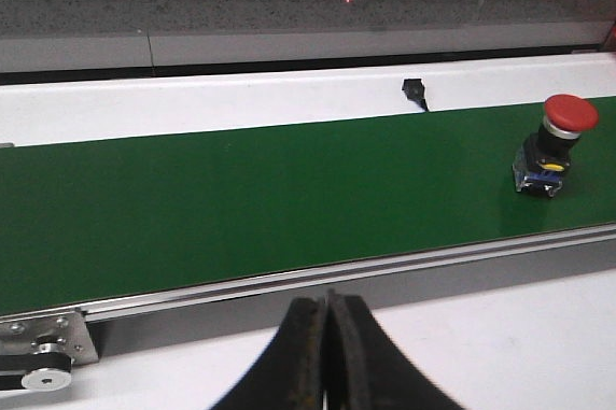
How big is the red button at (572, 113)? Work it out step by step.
Real size ~ 3.6 cm
Edges: (545, 113), (598, 113)
Size in the image = 598 - 545 = 53 px
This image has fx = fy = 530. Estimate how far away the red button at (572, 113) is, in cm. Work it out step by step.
Distance = focal length * real size / size in the image = 530 * 3.6 / 53 = 36.0 cm
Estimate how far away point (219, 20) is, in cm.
54.8
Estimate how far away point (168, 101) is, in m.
0.561
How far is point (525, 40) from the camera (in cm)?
67.7
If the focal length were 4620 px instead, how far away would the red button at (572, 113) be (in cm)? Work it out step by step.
Distance = focal length * real size / size in the image = 4620 * 3.6 / 53 = 313.8 cm
